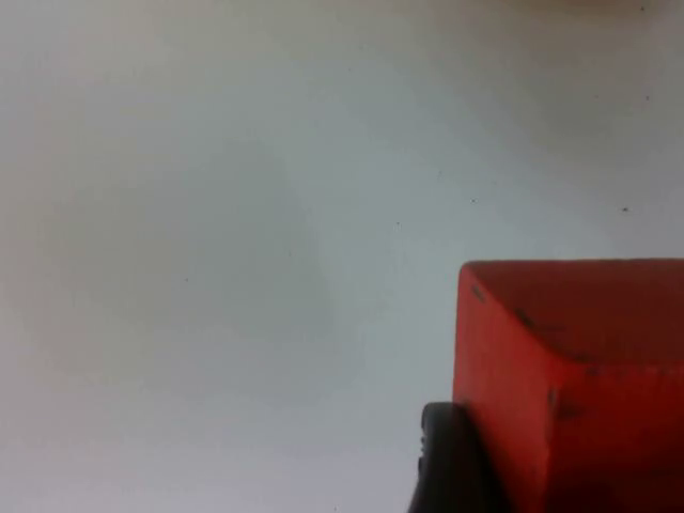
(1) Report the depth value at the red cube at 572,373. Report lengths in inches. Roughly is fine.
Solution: 3 inches
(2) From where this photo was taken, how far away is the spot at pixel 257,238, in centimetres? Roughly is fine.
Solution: 30 centimetres
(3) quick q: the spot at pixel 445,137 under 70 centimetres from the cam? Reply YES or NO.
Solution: YES
